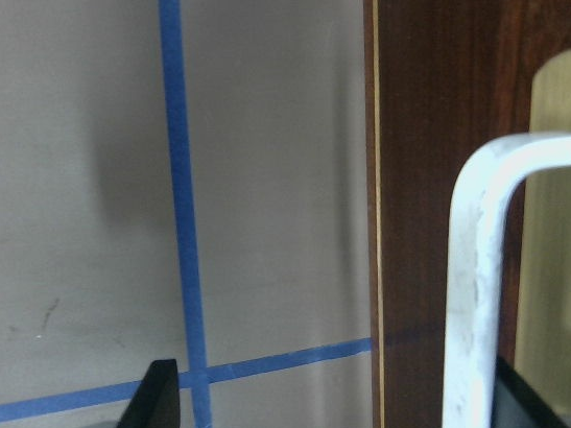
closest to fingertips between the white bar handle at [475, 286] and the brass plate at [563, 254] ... white bar handle
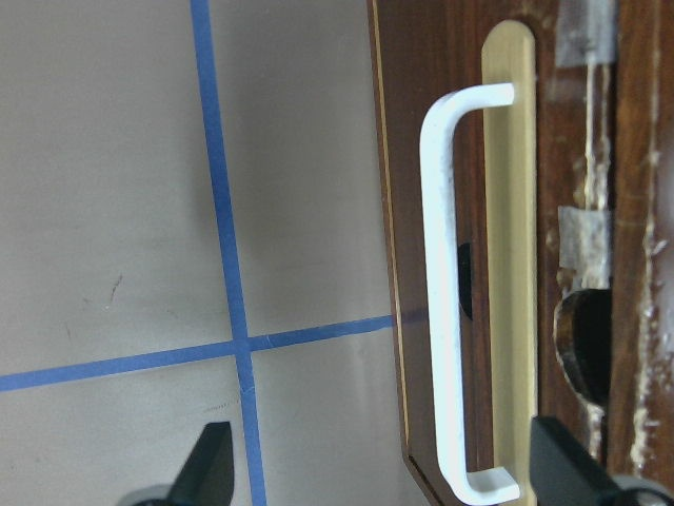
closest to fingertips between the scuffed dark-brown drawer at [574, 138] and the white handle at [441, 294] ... white handle
